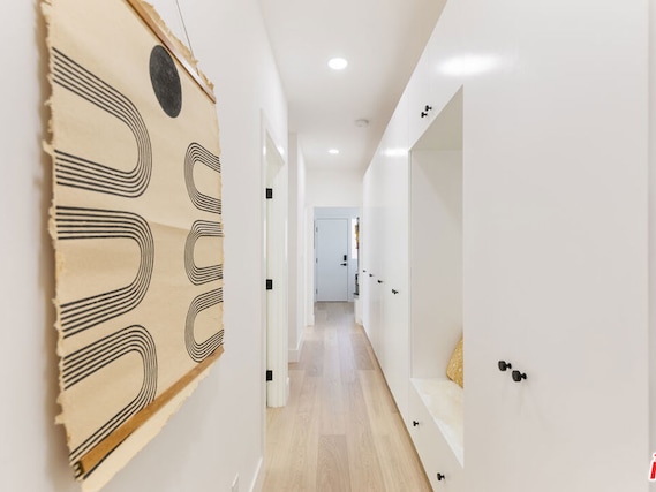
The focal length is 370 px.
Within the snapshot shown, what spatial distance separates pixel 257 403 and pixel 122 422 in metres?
1.46

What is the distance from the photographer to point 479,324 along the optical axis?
1319 millimetres

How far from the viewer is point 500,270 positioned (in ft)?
3.73

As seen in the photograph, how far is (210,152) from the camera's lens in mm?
1076

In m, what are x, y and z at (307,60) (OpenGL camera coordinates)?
(-0.15, 1.39, -2.75)

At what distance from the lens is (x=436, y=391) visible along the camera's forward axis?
218 centimetres

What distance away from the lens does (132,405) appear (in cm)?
64

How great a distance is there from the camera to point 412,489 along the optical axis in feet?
6.59

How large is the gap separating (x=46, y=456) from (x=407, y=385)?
2274mm

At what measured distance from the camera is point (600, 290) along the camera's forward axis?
72 cm

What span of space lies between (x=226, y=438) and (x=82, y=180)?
3.81ft

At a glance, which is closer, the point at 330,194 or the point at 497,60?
the point at 497,60

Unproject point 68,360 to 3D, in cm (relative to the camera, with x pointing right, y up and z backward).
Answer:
(-34, -15, -49)

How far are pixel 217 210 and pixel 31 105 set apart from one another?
66cm

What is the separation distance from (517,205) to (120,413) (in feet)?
3.46

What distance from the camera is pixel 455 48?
1.52m

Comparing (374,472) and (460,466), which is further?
(374,472)

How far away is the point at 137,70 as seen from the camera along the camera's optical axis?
0.68 metres

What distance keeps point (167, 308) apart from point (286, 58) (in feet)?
8.03

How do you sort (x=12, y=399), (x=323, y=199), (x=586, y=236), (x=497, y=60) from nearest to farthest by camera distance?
1. (x=12, y=399)
2. (x=586, y=236)
3. (x=497, y=60)
4. (x=323, y=199)

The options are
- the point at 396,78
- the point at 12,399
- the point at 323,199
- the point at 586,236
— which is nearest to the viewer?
the point at 12,399

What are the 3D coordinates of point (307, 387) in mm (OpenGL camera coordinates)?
(-194, -1351, -3487)

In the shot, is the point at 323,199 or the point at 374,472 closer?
the point at 374,472
